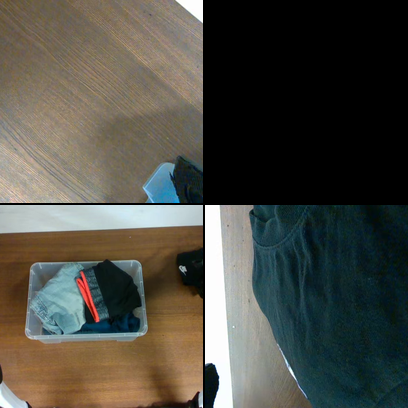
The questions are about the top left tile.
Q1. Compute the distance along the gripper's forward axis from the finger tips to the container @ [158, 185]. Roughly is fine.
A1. 16 centimetres.

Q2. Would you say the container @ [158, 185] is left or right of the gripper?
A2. Right.

